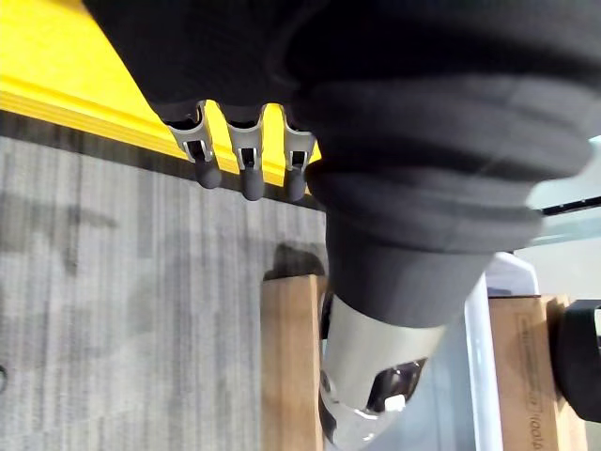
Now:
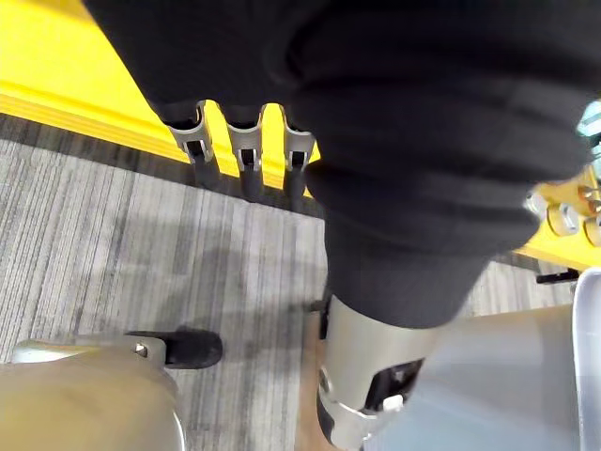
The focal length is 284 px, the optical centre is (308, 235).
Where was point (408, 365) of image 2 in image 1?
on the gripper
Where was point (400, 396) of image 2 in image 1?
on the gripper
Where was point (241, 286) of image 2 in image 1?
[206, 264]
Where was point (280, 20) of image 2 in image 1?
on the gripper
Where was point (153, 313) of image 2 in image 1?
[125, 296]
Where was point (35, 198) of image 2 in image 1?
out of view
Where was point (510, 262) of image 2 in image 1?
hidden
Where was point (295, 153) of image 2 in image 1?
on the gripper
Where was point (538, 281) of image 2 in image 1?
hidden
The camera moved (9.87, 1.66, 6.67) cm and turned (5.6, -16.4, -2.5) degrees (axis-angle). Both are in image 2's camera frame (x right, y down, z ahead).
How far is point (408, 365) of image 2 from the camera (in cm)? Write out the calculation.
In image 1: it moves with the camera, so can't triangulate
Estimated depth: about 7.2 cm
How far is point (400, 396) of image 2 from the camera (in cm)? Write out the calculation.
In image 1: it moves with the camera, so can't triangulate
Estimated depth: about 7.8 cm
